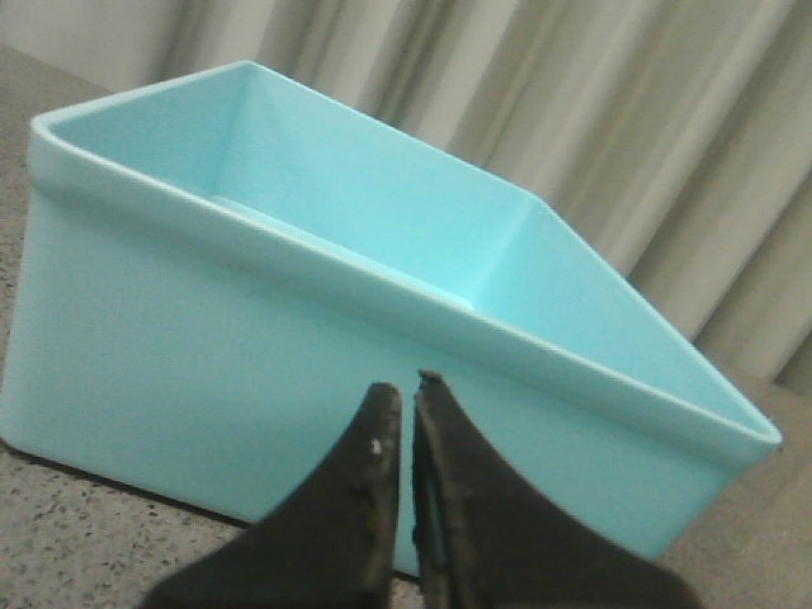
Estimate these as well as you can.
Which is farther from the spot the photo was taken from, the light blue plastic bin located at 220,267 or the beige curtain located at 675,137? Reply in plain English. Given the light blue plastic bin located at 220,267 and the beige curtain located at 675,137, the farther one from the lens is the beige curtain.
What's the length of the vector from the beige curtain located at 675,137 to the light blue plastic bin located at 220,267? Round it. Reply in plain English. Measured point to point, the beige curtain located at 675,137 and the light blue plastic bin located at 220,267 are 0.62 m apart.
